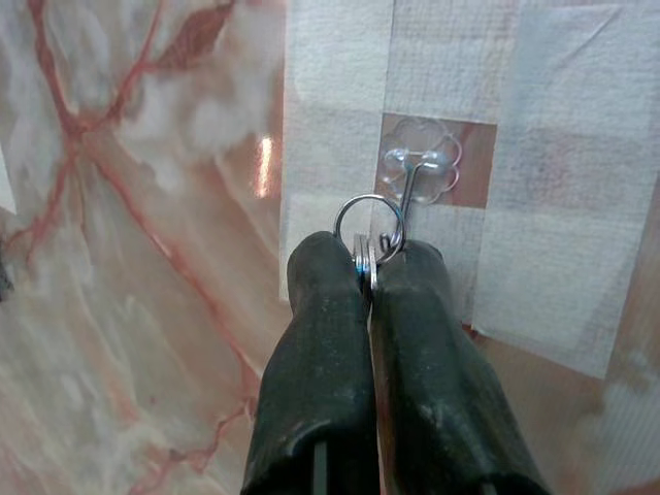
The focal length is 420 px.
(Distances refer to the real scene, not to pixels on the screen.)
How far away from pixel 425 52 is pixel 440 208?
0.041 metres

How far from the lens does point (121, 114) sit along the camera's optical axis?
0.567 ft

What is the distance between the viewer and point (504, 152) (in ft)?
0.338

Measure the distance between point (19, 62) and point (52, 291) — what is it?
0.419ft

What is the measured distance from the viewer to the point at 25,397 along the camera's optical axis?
1.059ft

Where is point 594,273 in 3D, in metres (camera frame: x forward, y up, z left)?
(0.100, -0.006, -0.064)

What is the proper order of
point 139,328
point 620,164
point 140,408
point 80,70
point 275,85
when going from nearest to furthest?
1. point 620,164
2. point 275,85
3. point 80,70
4. point 139,328
5. point 140,408

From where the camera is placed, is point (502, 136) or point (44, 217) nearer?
point (502, 136)

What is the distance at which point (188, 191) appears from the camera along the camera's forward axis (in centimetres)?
16.5

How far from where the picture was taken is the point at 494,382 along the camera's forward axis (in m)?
0.063

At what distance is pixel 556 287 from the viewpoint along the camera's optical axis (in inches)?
4.15

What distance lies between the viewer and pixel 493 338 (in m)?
0.117

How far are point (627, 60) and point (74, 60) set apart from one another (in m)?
0.201

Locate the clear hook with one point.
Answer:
[416,167]

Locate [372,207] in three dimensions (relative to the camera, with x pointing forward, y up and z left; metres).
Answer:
(0.124, 0.012, -0.012)

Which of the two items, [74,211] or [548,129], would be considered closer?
[548,129]

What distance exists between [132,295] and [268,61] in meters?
0.138

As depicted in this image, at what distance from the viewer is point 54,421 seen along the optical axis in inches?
12.03
